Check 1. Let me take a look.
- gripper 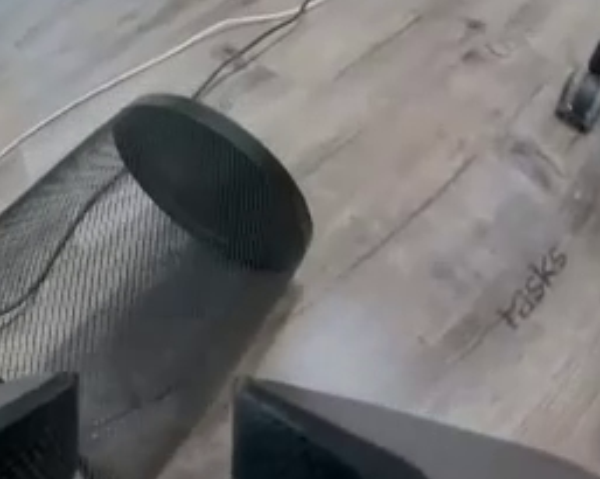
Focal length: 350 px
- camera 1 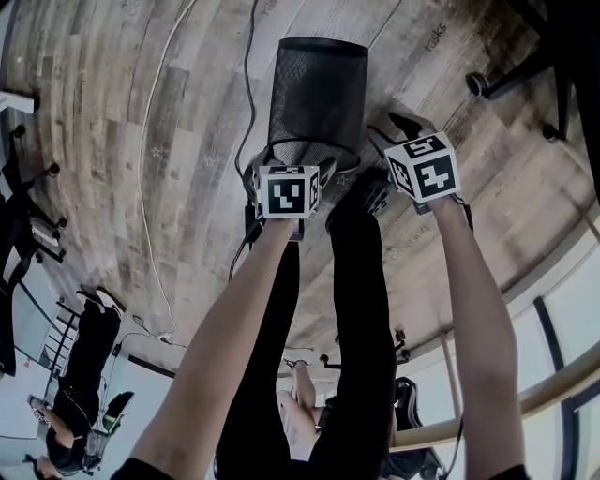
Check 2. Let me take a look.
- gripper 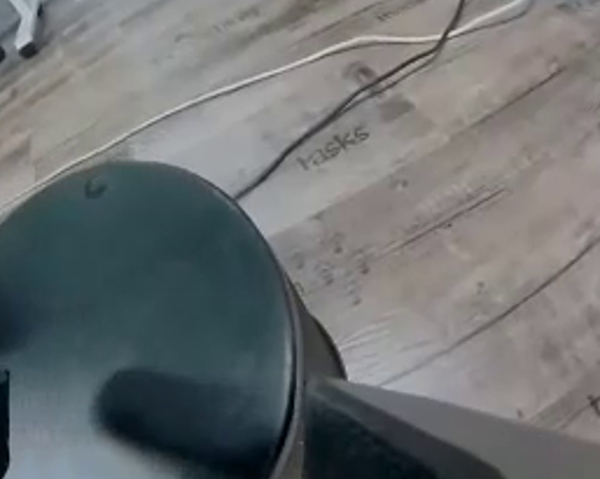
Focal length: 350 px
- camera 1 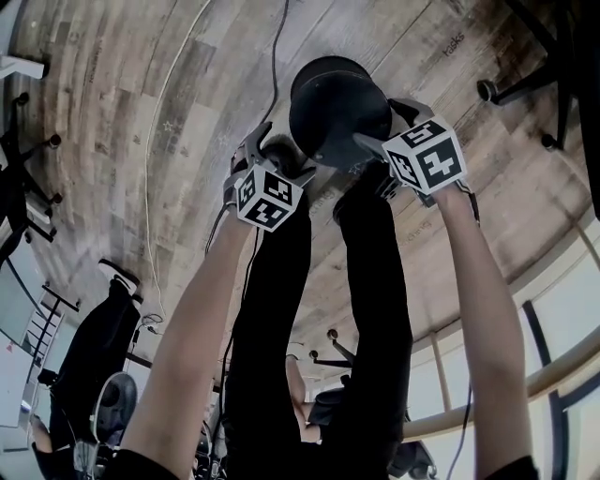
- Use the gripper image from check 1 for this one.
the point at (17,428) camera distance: 5.2 cm
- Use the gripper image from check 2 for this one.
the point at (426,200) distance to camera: 42.8 cm
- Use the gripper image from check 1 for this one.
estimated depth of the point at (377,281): 34.9 cm
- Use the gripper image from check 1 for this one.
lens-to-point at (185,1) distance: 60.0 cm
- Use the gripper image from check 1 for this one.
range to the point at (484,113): 42.8 cm
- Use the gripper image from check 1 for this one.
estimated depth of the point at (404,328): 33.0 cm
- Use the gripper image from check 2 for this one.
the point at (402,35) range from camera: 55.2 cm
